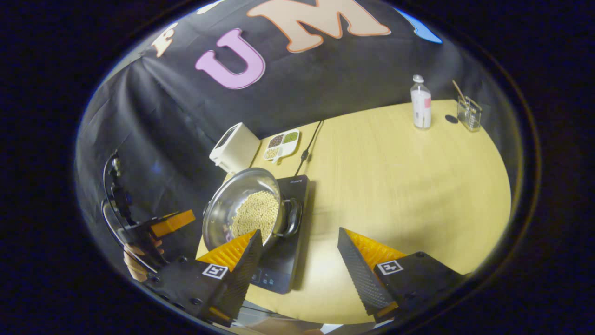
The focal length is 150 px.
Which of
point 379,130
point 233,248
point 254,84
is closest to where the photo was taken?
point 233,248

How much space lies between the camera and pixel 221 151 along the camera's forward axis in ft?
1.659

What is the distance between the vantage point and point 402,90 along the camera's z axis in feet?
1.258

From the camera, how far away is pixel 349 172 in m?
0.344

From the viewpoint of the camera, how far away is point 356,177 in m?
0.325

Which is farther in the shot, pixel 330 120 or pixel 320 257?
pixel 330 120

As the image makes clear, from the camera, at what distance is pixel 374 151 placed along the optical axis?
0.340 meters

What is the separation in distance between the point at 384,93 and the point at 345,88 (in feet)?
0.508

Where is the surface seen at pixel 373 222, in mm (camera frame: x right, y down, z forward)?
(144, 111, 244)

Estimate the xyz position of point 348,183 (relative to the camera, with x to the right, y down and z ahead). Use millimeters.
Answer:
(115, 31, 328)

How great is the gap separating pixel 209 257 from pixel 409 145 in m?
0.433

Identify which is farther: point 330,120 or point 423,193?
point 330,120

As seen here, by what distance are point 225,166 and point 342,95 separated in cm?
55.4

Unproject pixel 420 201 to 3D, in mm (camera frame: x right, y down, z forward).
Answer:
(237, 66, 212)

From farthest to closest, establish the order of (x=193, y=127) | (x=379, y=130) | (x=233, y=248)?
(x=193, y=127) > (x=379, y=130) > (x=233, y=248)

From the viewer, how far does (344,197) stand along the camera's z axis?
312mm

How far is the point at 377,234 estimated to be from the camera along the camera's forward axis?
0.225 meters

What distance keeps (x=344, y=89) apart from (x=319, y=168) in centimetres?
35.8

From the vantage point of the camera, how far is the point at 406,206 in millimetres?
225

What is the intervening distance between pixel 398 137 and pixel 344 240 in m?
0.349

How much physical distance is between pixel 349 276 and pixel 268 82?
685 millimetres

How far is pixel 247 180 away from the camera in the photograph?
0.377 m

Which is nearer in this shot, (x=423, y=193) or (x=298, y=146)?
(x=423, y=193)
